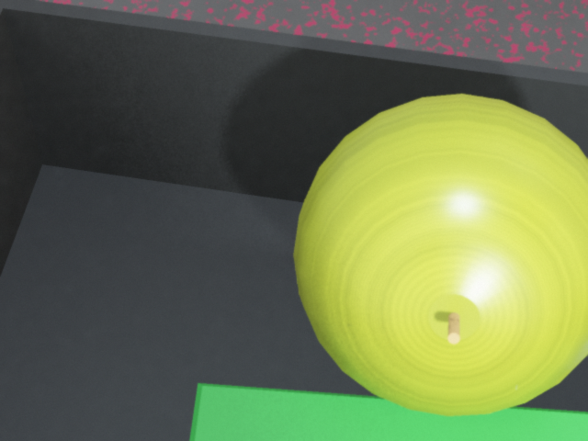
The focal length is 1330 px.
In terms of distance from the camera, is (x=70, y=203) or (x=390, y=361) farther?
(x=70, y=203)

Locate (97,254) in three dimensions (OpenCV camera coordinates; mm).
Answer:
(-62, 11, 418)

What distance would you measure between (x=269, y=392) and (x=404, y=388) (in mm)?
38

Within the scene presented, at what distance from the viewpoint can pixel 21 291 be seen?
40.9 centimetres

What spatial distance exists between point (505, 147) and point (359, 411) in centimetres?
7.5

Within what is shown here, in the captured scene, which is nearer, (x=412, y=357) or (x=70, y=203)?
(x=412, y=357)

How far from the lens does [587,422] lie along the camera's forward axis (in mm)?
316

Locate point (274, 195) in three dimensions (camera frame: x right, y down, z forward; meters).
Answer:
(-0.006, -0.008, 0.429)

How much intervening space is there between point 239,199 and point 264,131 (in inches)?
1.35

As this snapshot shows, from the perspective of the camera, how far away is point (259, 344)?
0.398 m

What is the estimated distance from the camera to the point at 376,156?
0.965 feet

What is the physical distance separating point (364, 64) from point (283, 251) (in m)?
0.074

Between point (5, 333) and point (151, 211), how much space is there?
0.061 meters

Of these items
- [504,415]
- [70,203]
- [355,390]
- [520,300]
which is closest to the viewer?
[520,300]

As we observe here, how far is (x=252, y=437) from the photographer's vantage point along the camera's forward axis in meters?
0.314

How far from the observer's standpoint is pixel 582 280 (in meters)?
0.289

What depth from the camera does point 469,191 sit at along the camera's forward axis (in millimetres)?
283

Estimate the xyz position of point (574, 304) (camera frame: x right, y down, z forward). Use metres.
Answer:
(0.061, 0.018, 0.289)

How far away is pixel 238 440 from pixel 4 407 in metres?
0.101

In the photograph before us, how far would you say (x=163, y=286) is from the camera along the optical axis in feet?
1.347

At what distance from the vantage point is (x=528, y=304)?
0.284 metres

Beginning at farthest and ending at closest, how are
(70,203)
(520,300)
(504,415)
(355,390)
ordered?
(70,203), (355,390), (504,415), (520,300)
